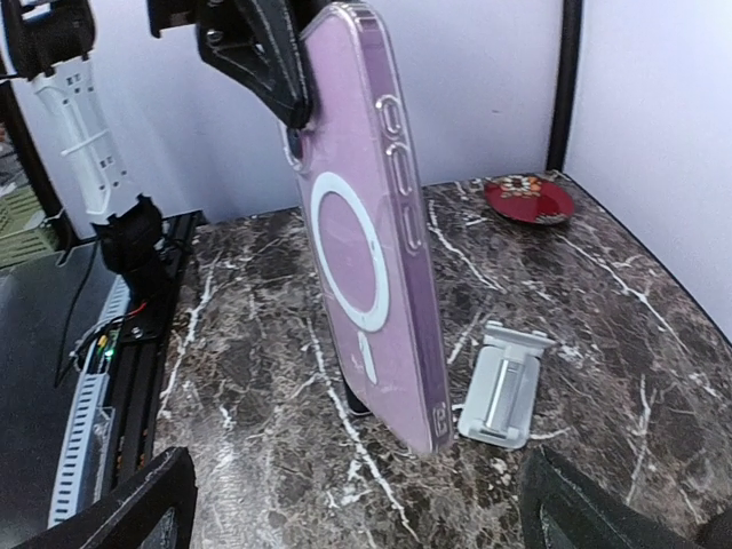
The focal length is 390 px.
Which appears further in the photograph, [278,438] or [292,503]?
[278,438]

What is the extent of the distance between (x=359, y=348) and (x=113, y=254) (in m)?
0.41

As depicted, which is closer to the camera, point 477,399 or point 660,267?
point 477,399

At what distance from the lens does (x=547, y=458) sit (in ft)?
0.26

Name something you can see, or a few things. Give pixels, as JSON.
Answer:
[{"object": "white ring", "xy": [366, 263]}]

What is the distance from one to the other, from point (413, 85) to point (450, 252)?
11.87 inches

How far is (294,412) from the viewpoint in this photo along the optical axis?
1.216ft

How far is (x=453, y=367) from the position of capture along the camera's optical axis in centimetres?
39.3

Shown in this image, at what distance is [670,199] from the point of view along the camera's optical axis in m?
0.45

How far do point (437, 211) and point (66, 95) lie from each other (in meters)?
0.54

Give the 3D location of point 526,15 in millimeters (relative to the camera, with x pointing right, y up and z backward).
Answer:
(304, 462, -546)

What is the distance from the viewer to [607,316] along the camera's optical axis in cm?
41.6

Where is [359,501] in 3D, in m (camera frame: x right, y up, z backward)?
(0.004, -0.192, -0.297)

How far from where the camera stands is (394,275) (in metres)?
0.11

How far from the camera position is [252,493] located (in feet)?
1.00

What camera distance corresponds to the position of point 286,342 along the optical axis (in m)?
0.44

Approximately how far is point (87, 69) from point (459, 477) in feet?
1.81

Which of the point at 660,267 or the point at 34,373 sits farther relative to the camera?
the point at 660,267
